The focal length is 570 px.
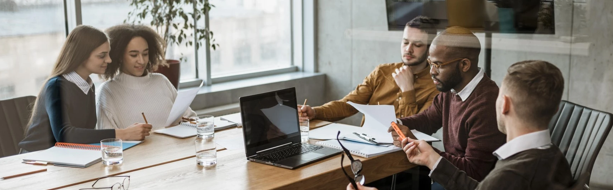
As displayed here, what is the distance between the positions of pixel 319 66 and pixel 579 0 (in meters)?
2.49

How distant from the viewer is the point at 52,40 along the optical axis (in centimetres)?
357

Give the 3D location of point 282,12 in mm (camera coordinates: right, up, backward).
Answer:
(-190, 667, -4579)

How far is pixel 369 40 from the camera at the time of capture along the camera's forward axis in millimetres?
3720

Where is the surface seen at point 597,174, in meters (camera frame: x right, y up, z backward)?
(1.08, -0.30, -2.09)

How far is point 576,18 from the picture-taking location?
74.1 inches

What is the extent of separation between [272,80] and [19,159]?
7.93 feet

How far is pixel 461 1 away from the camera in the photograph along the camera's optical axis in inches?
90.3

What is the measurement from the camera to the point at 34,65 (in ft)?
11.5

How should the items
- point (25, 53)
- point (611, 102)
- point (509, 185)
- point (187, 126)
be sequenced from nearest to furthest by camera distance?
point (509, 185)
point (611, 102)
point (187, 126)
point (25, 53)

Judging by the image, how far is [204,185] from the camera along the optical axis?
1707 mm

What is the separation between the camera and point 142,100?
2837mm

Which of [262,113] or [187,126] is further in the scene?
[187,126]

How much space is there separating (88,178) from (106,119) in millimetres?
1031

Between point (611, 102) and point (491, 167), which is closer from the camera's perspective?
point (491, 167)

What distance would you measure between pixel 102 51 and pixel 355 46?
174cm

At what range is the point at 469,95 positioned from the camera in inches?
80.9

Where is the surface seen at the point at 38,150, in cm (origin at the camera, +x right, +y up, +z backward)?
(-117, -24, -250)

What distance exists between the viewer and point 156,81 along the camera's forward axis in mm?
2938

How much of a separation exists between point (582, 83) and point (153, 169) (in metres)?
1.46

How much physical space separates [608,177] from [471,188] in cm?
71

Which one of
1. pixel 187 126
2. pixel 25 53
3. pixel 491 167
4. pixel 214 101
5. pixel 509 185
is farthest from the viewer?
pixel 214 101

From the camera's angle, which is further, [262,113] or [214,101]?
[214,101]
